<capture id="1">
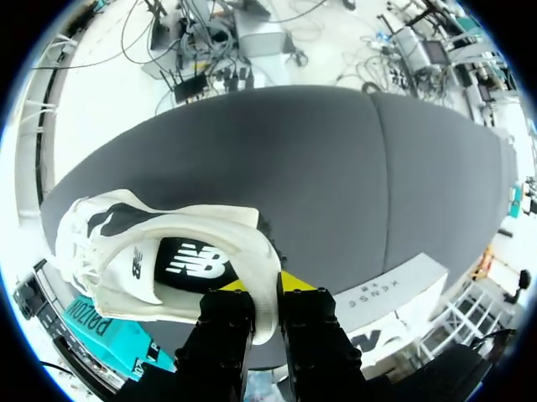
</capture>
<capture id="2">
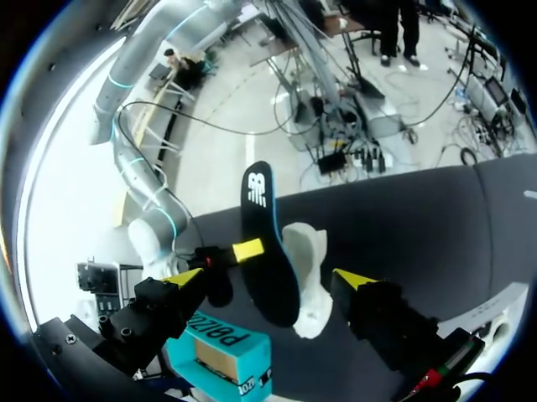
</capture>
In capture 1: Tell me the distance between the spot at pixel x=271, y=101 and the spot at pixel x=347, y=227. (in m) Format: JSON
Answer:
{"estimate_m": 0.241}
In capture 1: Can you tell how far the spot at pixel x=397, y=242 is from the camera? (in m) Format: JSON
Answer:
{"estimate_m": 0.300}
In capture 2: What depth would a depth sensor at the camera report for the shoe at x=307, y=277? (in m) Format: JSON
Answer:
{"estimate_m": 0.328}
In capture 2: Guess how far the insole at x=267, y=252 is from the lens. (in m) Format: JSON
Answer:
{"estimate_m": 0.242}
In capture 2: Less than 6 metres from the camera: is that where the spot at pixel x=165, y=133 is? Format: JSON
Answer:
{"estimate": true}
